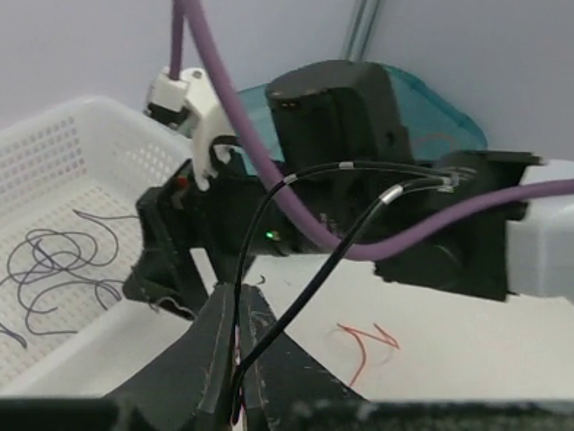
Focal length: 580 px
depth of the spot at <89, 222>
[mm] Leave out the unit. 662
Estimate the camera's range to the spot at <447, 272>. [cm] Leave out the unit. 31
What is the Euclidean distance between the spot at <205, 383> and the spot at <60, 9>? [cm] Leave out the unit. 59
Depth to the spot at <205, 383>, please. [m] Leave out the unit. 0.08
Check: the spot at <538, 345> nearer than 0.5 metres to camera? no
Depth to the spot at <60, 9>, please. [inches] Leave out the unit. 23
